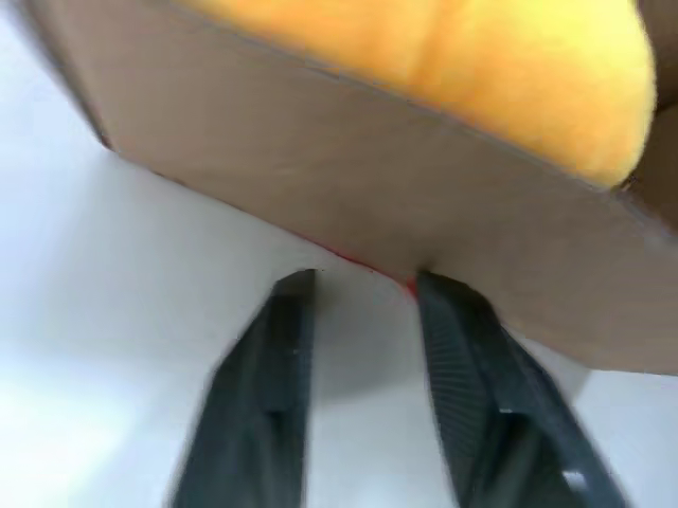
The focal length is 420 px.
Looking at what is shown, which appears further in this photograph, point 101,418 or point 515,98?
point 101,418

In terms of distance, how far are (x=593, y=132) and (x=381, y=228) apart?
1.48 inches

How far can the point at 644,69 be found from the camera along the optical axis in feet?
0.216

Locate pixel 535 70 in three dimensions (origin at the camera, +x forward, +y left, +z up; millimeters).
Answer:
(62, -29, 28)

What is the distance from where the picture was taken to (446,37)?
0.059 m

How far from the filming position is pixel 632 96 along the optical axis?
6.5 centimetres

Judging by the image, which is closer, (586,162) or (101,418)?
(586,162)

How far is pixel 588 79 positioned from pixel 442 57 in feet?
0.075

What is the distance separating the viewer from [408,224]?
0.075 metres

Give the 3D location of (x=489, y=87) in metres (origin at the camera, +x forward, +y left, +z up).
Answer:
(0.061, -0.022, 0.025)

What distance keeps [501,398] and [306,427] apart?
0.030 metres

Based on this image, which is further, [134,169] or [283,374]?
[134,169]

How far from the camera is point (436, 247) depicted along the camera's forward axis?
3.16 inches

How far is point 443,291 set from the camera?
0.259 feet

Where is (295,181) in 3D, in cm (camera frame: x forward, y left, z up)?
(7.1, 0.7, 1.3)

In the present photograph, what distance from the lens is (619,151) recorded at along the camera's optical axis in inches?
2.61

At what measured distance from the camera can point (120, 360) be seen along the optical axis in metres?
0.092

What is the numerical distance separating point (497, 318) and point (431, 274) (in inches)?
0.75

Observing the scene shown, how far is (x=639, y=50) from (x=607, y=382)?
0.101 m

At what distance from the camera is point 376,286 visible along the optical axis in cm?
10.3
